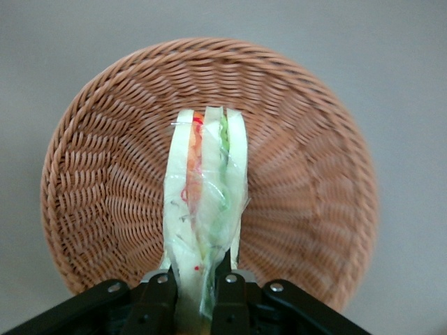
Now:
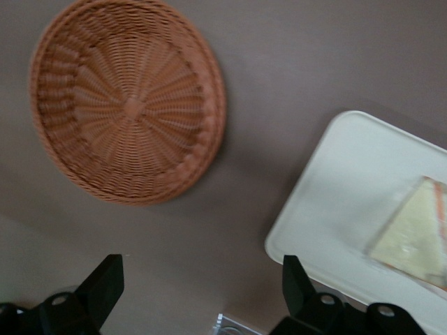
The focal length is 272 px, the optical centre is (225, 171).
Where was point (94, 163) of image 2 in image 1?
[109, 257]
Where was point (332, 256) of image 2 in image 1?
out of view
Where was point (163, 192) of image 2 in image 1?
out of view
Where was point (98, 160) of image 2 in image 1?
[116, 251]
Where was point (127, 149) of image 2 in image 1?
hidden
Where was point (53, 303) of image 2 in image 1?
on the gripper
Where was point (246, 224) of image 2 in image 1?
out of view
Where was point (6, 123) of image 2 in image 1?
out of view
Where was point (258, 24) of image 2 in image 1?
[429, 170]
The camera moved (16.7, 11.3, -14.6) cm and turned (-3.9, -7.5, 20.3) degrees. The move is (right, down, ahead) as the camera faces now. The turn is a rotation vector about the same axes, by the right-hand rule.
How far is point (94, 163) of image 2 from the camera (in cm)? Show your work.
In image 1: (109, 257)
Lens distortion: small
Without the rotation = (109, 257) rotated by (3.9, 7.5, -20.3) degrees = (181, 261)
Parallax in y = 261 - 163 = 98 px
Pixels from centre = 261 - 171 = 90 px
Depth = (focal length · move down - pixels from centre · move ahead) / parallax = (272 · 11.3 - 90 · (-14.6)) / 98 = (3073.6 - (-1314)) / 98 = 4387.6 / 98 = 44.8 cm
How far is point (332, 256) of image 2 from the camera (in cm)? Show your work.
In image 1: out of view, so can't triangulate
Depth by eye ≈ 43.3 cm
